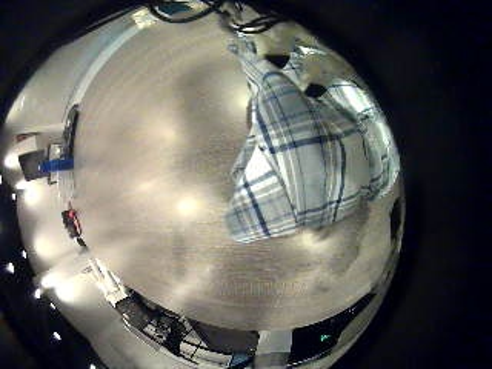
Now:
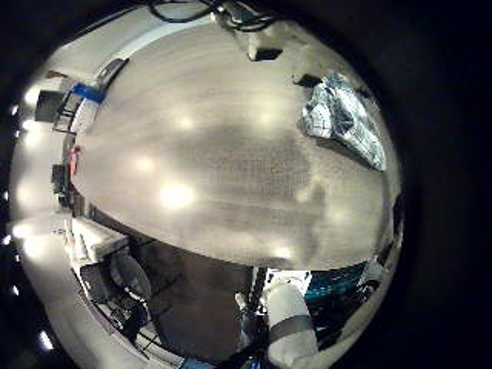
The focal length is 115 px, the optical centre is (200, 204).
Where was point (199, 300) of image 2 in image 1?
hidden
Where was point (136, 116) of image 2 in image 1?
[96, 201]
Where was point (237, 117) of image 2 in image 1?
[162, 220]
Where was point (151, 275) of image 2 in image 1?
hidden
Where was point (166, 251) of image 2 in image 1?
hidden
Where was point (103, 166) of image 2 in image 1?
[98, 241]
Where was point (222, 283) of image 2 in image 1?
hidden
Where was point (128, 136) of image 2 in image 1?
[100, 222]
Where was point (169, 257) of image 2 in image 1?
hidden
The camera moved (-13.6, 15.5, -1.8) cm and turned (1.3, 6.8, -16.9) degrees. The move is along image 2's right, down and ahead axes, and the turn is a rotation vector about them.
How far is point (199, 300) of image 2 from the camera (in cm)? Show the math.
In image 1: hidden, so can't triangulate
Estimated depth: about 110.6 cm
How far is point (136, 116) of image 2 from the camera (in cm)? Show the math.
In image 1: (96, 201)
Lens distortion: too large to triangulate
Estimated depth: about 24.5 cm
